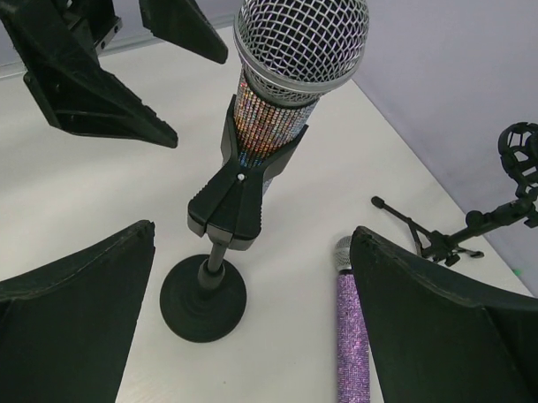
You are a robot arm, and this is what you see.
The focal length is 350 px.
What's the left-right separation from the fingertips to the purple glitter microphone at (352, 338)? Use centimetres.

right: 12.1 cm

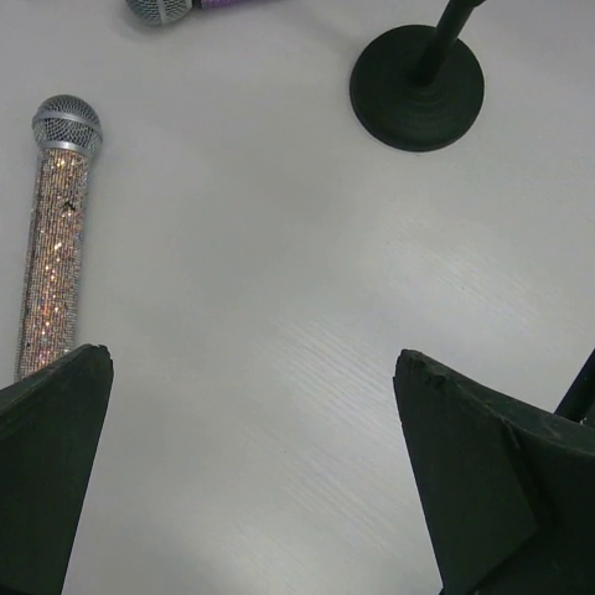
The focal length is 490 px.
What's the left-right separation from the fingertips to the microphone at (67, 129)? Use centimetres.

left: 13.7 cm

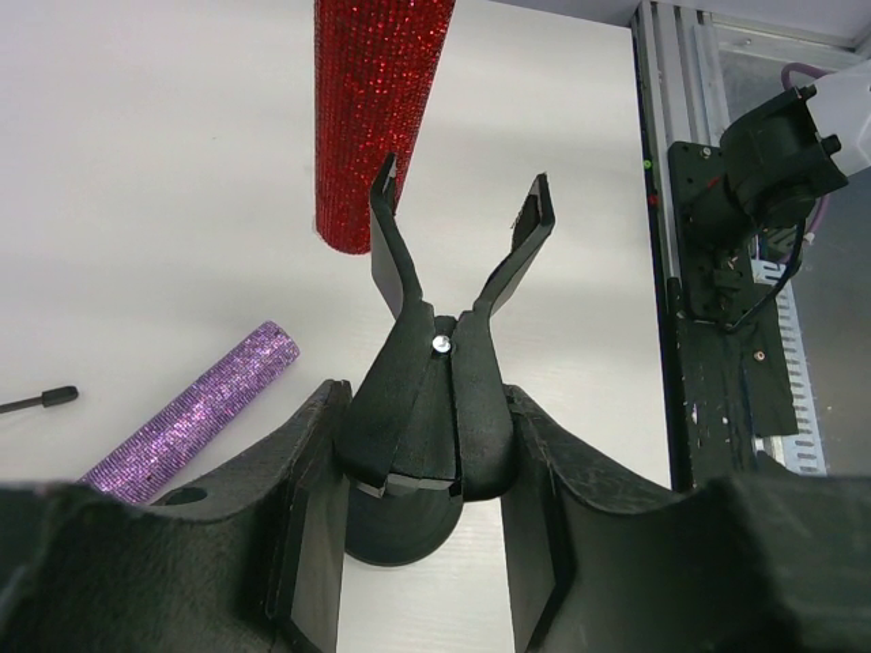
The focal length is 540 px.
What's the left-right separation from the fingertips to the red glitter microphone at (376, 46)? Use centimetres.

left: 1.3 cm

